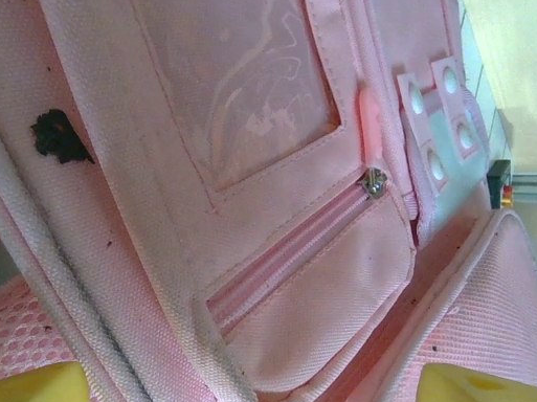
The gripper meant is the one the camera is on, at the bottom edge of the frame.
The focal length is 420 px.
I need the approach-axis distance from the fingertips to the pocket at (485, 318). 6.9 cm.
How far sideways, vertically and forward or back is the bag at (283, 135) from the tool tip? Right 1.0 cm; up 4.2 cm; forward 6.1 cm.
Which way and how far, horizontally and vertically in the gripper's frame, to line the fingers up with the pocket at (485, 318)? Right 9.8 cm; down 3.5 cm.
